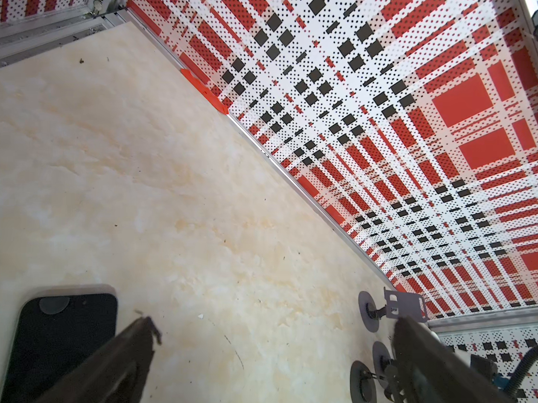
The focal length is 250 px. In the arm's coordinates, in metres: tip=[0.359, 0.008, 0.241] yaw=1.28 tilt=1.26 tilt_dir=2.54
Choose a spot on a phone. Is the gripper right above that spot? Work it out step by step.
Phone: at (66, 325)
Going straight down, the gripper lands at: (87, 376)
Error right in the picture ≈ -0.032 m
Error up in the picture ≈ 0.032 m
Picture right, in the arm's axes = (cos(yaw), sin(yaw)) = (cos(1.28), sin(1.28)) = (0.287, 0.958)
Picture up, in the arm's axes = (-sin(yaw), cos(yaw)) = (-0.958, 0.287)
Move = error right × picture right + error up × picture up = -0.032 × (0.287, 0.958) + 0.032 × (-0.958, 0.287) = (-0.040, -0.021) m
New position = tip + move = (0.359, 0.008) + (-0.040, -0.021) = (0.319, -0.013) m
Distance to move = √((-0.040)² + (-0.021)²) = 0.045 m
Lined up (within 0.02 m)? 0.045 ≥ 0.02, so no
